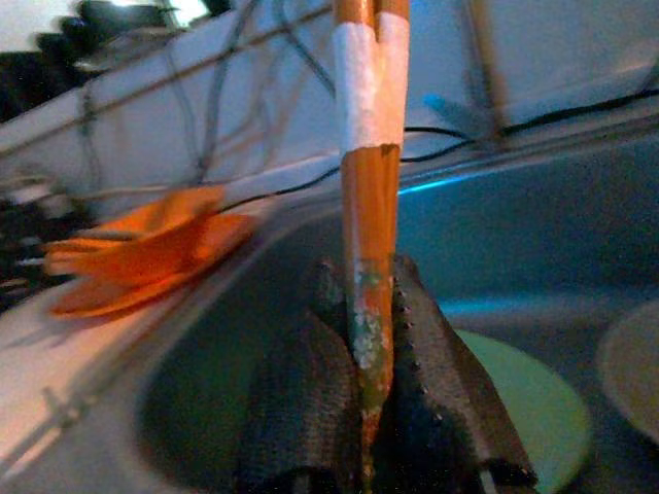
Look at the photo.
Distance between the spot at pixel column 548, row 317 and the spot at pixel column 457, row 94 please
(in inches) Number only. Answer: 10.4
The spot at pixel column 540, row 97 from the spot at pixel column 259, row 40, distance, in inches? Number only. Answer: 13.2
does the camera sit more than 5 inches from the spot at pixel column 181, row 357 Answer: yep
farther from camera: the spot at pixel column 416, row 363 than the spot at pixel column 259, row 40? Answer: nope
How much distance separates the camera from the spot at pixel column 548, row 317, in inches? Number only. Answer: 17.1
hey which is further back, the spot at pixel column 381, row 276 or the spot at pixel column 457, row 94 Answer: spot at pixel column 457, row 94
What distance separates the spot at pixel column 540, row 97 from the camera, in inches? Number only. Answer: 18.3
